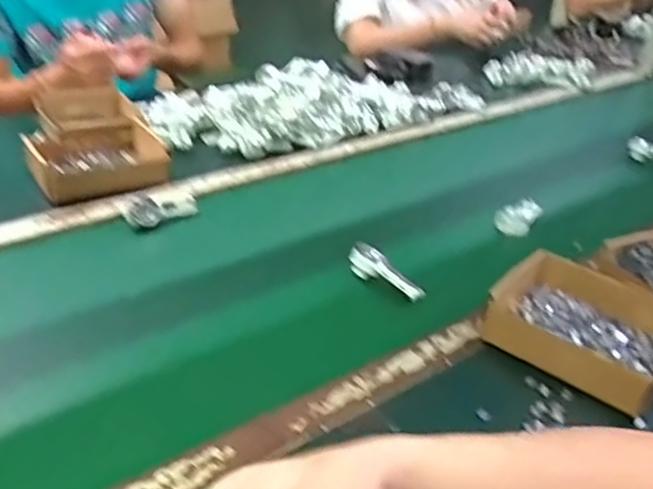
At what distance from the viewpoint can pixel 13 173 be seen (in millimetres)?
1138

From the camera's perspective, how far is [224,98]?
3.794 ft

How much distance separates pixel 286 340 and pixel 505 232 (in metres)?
0.351

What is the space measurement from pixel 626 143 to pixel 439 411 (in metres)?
0.736

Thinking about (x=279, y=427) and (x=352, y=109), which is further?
(x=352, y=109)

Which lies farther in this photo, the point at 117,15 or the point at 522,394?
the point at 117,15

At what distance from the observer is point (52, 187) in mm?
884

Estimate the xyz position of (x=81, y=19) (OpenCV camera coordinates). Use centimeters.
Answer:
(-48.2, -44.3, 130.1)

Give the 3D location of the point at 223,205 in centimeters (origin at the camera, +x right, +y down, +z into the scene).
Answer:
(-14.3, -5.5, 93.2)

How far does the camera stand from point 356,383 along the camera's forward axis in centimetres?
63.1

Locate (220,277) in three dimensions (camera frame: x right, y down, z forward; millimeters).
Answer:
(-117, 36, 741)

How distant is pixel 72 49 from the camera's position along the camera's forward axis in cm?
112.3

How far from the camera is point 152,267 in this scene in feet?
2.745

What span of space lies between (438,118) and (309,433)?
80.2 cm

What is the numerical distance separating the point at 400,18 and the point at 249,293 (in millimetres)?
1219

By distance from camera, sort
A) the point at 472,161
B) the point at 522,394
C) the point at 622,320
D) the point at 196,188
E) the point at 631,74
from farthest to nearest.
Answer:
the point at 631,74 > the point at 472,161 > the point at 196,188 > the point at 622,320 > the point at 522,394

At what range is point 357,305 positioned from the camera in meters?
0.793

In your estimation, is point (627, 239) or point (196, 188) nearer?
point (627, 239)

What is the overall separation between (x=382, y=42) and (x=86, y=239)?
3.263 feet

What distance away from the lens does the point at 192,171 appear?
3.358 feet

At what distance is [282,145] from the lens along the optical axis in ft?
3.532

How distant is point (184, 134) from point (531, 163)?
0.591m

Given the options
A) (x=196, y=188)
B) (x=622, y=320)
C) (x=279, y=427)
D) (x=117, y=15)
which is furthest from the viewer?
(x=117, y=15)
